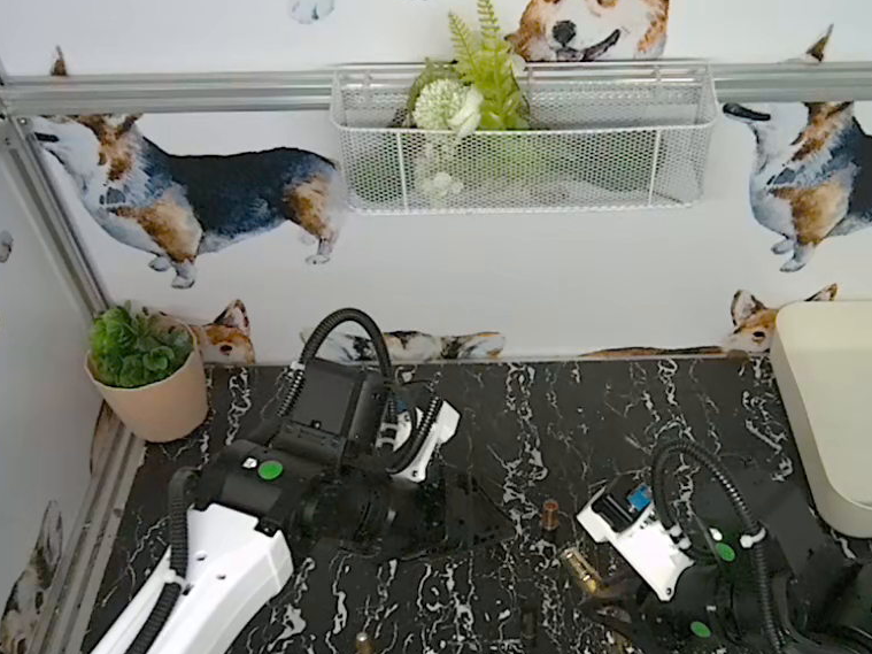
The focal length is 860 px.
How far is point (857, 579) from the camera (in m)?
0.564
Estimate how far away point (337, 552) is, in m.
1.043
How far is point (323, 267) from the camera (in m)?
1.149
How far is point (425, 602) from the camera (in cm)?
99.5
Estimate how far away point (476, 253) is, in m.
1.137
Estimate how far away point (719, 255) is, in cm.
114.1
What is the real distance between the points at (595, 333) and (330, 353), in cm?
39.2
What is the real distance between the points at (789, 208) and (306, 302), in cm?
66.0
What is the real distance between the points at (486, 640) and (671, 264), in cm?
55.9
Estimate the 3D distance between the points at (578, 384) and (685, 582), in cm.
59.6
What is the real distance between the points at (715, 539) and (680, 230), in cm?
65.5
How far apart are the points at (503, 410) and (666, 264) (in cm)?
29.6
